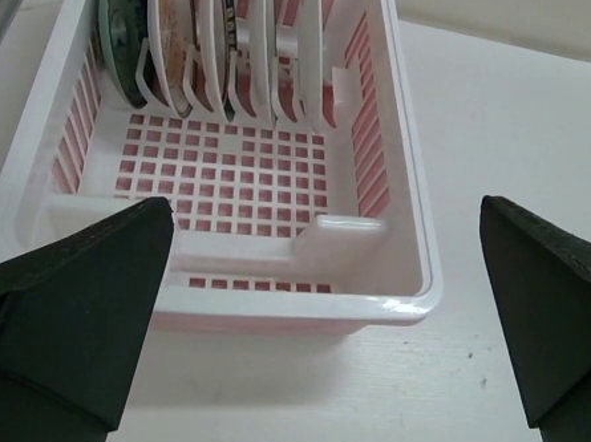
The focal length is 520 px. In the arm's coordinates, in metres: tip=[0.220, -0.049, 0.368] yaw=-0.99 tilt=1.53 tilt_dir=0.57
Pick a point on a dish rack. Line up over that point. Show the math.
Dish rack: pixel (260, 197)
Going straight down, the gripper lands at: (215, 421)
Offset right in the picture ≈ 0.015 m
Offset up in the picture ≈ 0.208 m
Picture right, in the arm's axes = (cos(yaw), sin(yaw)) = (cos(-0.99), sin(-0.99)) = (0.549, -0.836)
Picture up, in the arm's axes = (-sin(yaw), cos(yaw)) = (0.836, 0.549)
Move = offset right × picture right + offset up × picture up = 0.015 × (0.549, -0.836) + 0.208 × (0.836, 0.549) = (0.182, 0.102) m
Target = tip + move = (0.220, -0.049) + (0.182, 0.102) = (0.402, 0.053) m
Length of the move = √(0.182² + 0.102²) = 0.209 m
Already lined up (within 0.02 m)? 0.209 ≥ 0.02, so no
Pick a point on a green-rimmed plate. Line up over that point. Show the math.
Green-rimmed plate: pixel (121, 11)
Going straight down, the gripper lands at: (215, 421)
Offset right in the picture ≈ -0.140 m
Offset up in the picture ≈ 0.307 m
Picture right, in the arm's axes = (cos(yaw), sin(yaw)) = (cos(-0.99), sin(-0.99)) = (0.549, -0.836)
Picture up, in the arm's axes = (-sin(yaw), cos(yaw)) = (0.836, 0.549)
Move = offset right × picture right + offset up × picture up = -0.140 × (0.549, -0.836) + 0.307 × (0.836, 0.549) = (0.180, 0.286) m
Target = tip + move = (0.220, -0.049) + (0.180, 0.286) = (0.400, 0.237) m
Length of the move = √(0.180² + 0.286²) = 0.338 m
Already lined up (within 0.02 m)? 0.338 ≥ 0.02, so no
